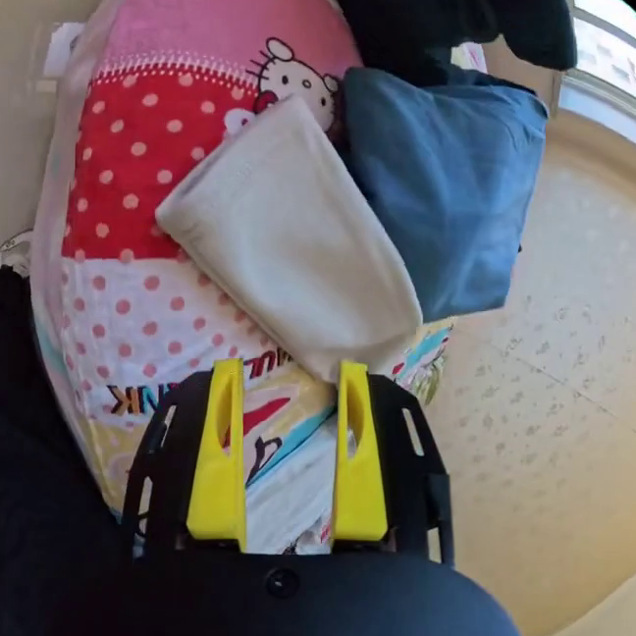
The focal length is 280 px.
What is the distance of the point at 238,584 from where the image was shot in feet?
0.118

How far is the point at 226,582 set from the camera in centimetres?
3.6

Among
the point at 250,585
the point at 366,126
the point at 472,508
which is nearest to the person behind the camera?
the point at 250,585

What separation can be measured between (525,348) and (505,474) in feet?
2.443

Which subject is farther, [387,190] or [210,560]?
[387,190]

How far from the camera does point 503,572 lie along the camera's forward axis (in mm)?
1146

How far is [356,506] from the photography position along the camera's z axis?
60mm

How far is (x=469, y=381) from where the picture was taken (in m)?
1.395

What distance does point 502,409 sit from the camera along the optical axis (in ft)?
4.230

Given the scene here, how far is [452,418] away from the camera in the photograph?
1.454m

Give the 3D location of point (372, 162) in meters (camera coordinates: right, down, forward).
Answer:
(0.041, -0.117, 0.192)

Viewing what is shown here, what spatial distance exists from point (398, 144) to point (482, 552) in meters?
2.282

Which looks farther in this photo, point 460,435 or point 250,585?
point 460,435

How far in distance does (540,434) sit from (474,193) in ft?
5.232

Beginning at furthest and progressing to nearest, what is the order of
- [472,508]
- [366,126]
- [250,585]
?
[472,508]
[366,126]
[250,585]

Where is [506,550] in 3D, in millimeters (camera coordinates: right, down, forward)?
(1327, 1445, 1166)

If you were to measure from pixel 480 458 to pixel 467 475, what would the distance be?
0.478 ft

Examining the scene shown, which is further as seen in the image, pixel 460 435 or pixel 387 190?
pixel 460 435

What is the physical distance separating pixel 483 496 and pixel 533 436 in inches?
19.83

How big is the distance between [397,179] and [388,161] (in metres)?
0.015

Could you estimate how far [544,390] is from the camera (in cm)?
115.5

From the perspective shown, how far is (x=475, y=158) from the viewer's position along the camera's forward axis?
0.211 metres

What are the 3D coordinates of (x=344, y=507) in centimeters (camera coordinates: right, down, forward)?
(0.8, 4.8, 6.0)
